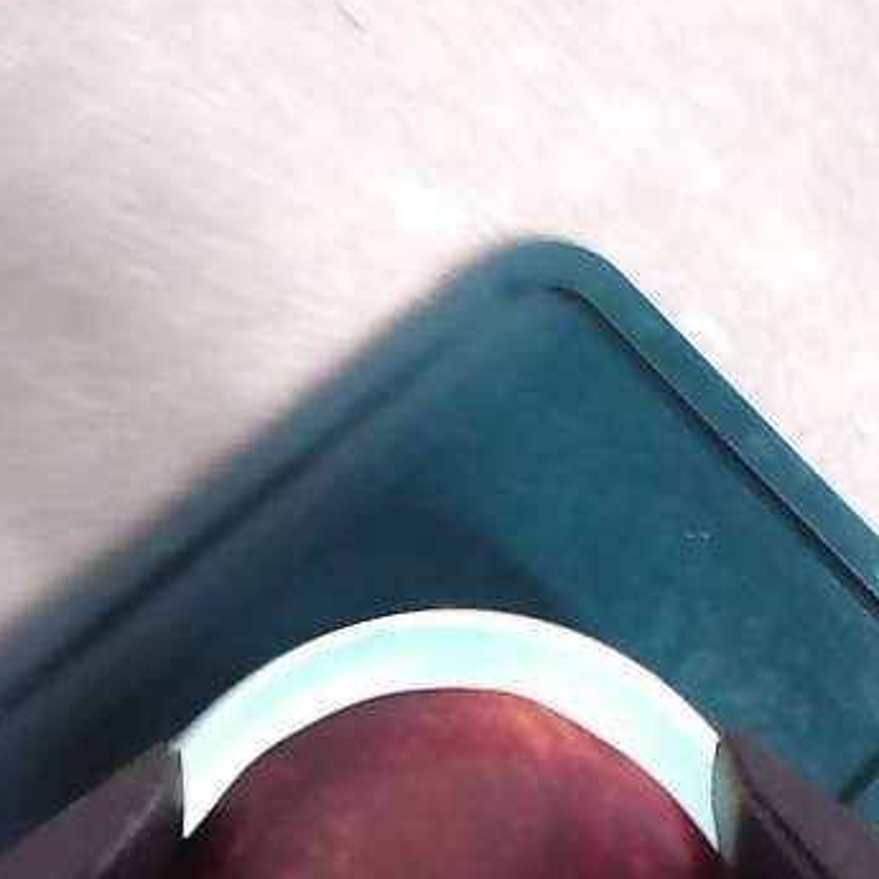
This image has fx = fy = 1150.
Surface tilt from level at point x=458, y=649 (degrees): 38 degrees
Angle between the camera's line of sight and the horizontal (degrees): 71 degrees
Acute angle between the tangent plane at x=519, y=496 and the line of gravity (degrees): 89 degrees
